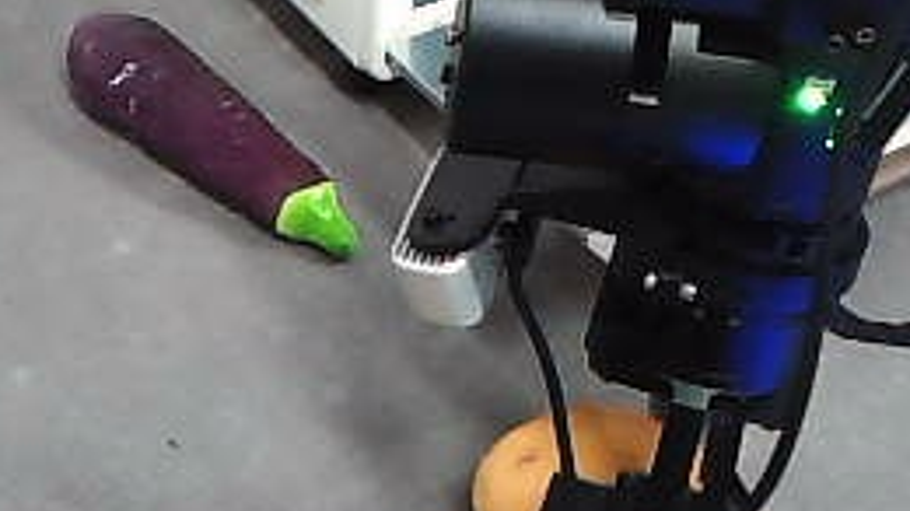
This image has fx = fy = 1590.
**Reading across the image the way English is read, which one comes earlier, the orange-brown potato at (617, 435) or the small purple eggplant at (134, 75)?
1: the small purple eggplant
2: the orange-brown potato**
1

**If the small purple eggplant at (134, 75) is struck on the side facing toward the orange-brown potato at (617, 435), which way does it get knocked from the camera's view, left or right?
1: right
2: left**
2

